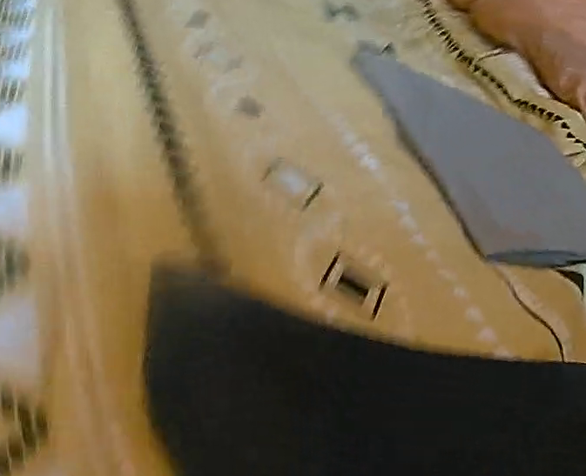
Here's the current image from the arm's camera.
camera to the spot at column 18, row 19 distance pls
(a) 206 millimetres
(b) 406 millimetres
b
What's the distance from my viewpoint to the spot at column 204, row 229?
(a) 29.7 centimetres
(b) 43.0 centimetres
a
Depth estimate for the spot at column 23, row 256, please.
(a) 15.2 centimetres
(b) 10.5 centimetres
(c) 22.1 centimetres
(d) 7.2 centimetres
c
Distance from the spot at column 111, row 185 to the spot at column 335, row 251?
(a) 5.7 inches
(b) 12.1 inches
a
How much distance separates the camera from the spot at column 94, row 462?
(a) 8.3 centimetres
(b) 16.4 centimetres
b
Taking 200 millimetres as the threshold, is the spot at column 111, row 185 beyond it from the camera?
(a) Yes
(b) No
a
